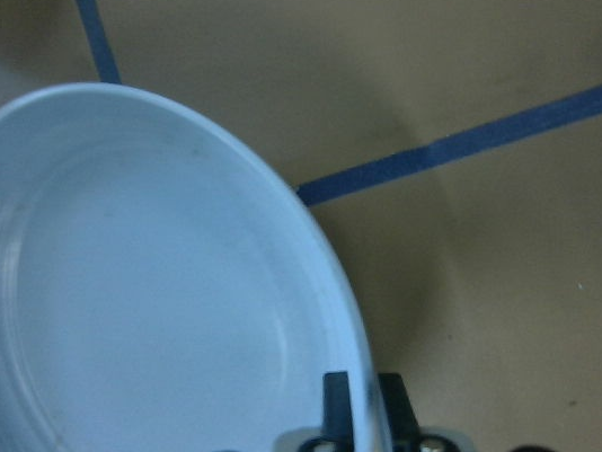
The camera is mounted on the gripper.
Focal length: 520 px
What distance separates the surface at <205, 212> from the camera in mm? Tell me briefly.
208mm.

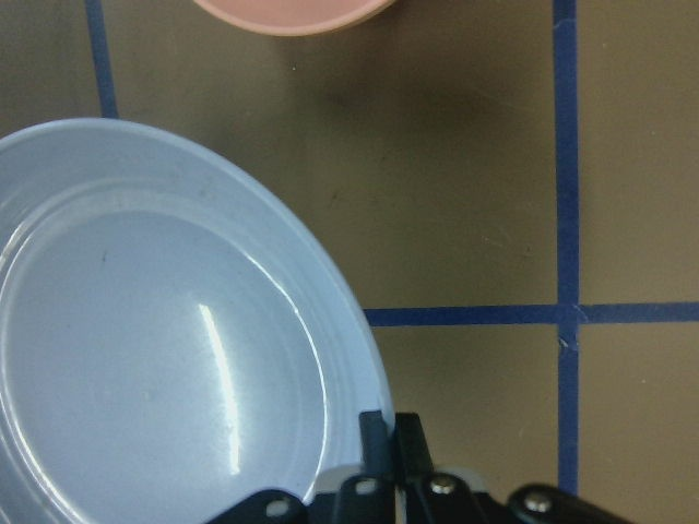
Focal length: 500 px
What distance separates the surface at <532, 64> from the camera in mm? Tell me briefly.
233mm.

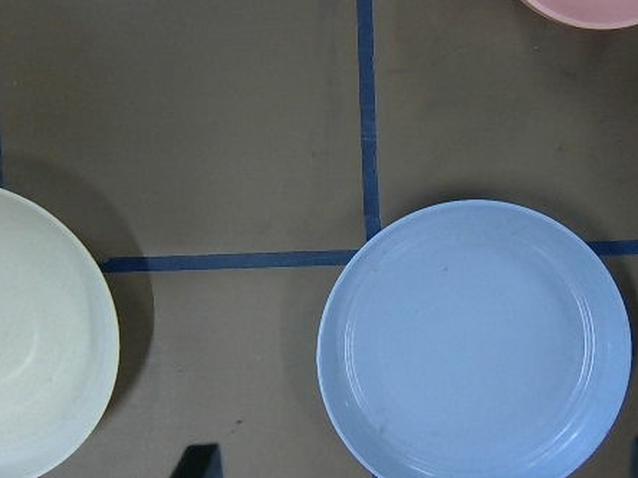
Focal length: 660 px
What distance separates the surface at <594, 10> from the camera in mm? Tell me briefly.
384mm.

